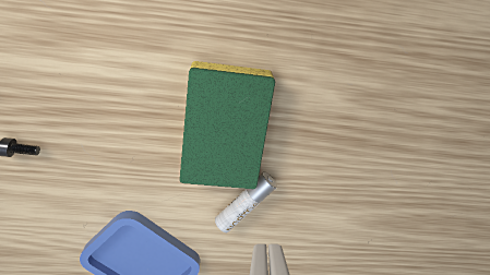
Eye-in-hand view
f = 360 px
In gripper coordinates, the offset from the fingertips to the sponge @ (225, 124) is 0.027 m left, 0.000 m up and 0.133 m forward.
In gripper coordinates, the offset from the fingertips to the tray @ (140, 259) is 0.116 m left, 0.151 m down and 0.155 m forward.
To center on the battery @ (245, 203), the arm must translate left.
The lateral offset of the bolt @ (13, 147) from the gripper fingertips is 0.199 m left.
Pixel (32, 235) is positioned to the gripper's left.
